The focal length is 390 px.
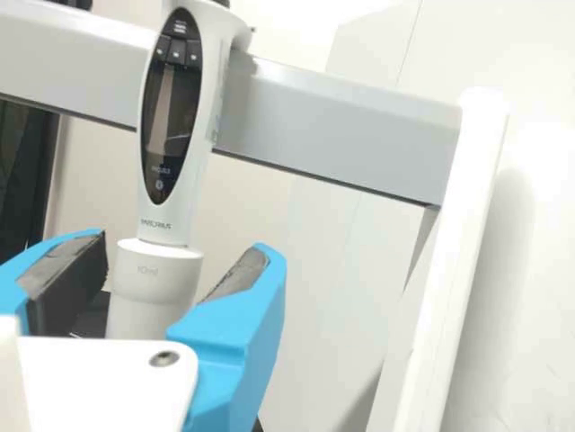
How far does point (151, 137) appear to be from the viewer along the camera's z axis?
0.161m

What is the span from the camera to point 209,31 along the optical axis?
6.40 inches

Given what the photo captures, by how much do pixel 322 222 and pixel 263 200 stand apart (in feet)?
1.611

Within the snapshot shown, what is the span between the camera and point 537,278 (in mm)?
195

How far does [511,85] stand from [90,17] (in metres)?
0.230

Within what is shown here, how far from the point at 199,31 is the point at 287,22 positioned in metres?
0.764

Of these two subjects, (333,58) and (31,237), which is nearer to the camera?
(333,58)

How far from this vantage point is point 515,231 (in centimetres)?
21.0

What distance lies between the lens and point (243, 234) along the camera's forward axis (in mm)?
905

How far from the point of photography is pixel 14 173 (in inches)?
34.80

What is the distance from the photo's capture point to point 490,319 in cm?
21.4

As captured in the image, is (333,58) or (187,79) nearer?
(187,79)

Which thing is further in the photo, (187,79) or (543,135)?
(543,135)

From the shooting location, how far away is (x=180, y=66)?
16.0cm

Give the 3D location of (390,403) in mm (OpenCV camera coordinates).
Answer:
(47, 89, 186)

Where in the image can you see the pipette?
(170,211)

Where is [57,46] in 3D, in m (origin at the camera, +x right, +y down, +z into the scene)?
(-0.115, -0.083, 0.194)
